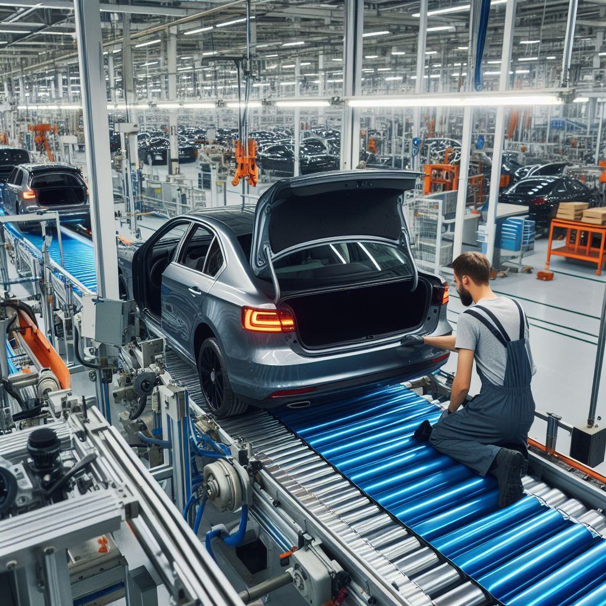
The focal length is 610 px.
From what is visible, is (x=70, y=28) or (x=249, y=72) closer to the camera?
(x=249, y=72)

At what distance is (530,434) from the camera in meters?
4.78

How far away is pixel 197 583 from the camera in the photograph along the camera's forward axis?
131cm

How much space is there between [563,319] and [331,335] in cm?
542

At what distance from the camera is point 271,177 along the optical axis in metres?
21.5

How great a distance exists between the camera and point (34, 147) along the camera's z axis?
26312 mm

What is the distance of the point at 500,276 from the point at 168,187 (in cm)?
805

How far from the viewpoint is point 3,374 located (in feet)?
13.0

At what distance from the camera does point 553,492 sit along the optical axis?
3482mm

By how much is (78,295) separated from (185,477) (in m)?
3.14

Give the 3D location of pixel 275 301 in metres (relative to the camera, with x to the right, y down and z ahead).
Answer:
(-0.17, -0.01, 3.73)

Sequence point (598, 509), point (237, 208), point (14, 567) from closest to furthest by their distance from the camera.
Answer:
point (14, 567), point (598, 509), point (237, 208)

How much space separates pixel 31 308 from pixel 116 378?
3.00 feet

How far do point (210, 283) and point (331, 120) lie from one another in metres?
30.0

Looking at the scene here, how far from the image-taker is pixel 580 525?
3205 mm

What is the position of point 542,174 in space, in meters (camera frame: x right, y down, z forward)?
(5.94, -3.17, 15.21)

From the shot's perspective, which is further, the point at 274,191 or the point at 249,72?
the point at 249,72

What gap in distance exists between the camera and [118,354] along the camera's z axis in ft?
16.5

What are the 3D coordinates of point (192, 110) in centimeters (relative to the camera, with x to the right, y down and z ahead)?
(-600, -1041, 3319)

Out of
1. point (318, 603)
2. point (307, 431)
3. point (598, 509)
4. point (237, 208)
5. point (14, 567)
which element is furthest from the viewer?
point (237, 208)

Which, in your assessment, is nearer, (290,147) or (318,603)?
(318,603)

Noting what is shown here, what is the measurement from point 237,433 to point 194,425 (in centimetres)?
30

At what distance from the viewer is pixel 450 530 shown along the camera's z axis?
3.18m
